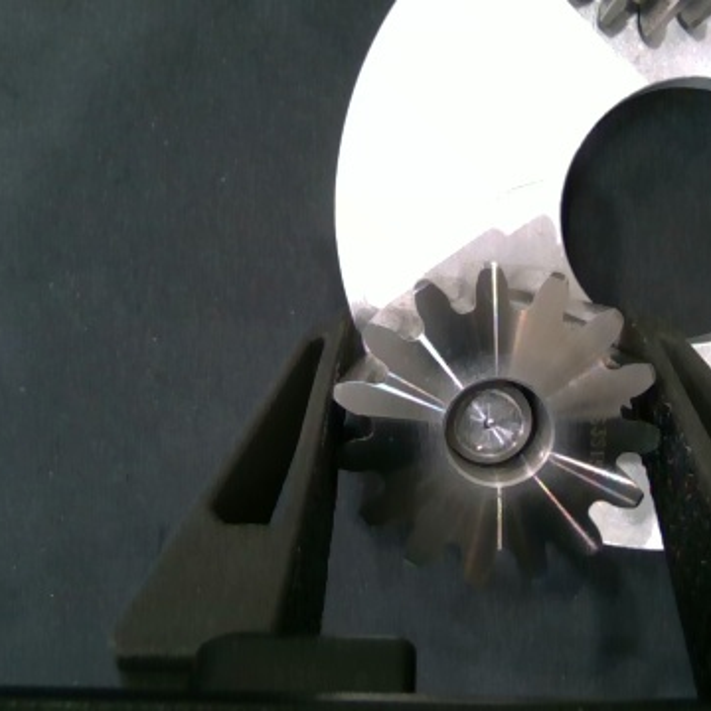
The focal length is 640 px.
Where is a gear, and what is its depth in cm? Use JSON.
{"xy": [492, 392], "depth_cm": 9.7}
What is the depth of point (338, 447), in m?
0.099
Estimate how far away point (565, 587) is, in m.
0.144
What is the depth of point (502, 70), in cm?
11.8
